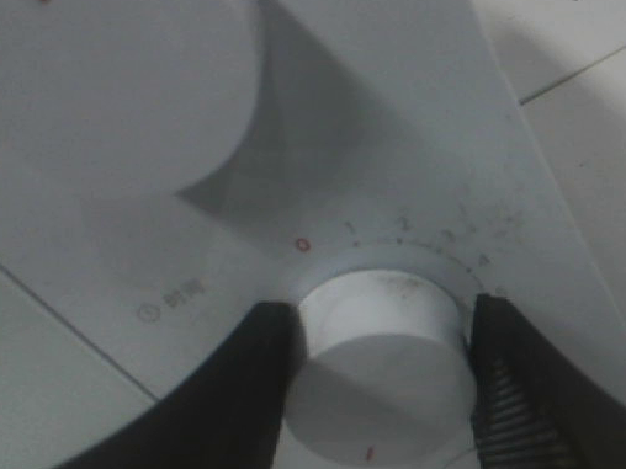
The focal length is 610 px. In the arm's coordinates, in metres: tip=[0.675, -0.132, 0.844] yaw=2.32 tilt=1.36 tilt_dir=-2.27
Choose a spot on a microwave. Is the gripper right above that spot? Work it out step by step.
Microwave: pixel (390, 73)
Where the gripper would land: (377, 344)
Error right in the picture ≈ 0.026 m
Error up in the picture ≈ 0.012 m
Picture right, in the arm's axes = (cos(yaw), sin(yaw)) = (cos(2.32), sin(2.32)) = (-0.681, 0.732)
Picture up, in the arm's axes = (-sin(yaw), cos(yaw)) = (-0.732, -0.681)
Move = error right × picture right + error up × picture up = 0.026 × (-0.681, 0.732) + 0.012 × (-0.732, -0.681) = (-0.026, 0.011) m
Target = tip + move = (0.675, -0.132) + (-0.026, 0.011) = (0.649, -0.121) m
Distance to move = √((-0.026)² + 0.011²) = 0.028 m
Lined up (within 0.02 m)? 0.028 ≥ 0.02, so no
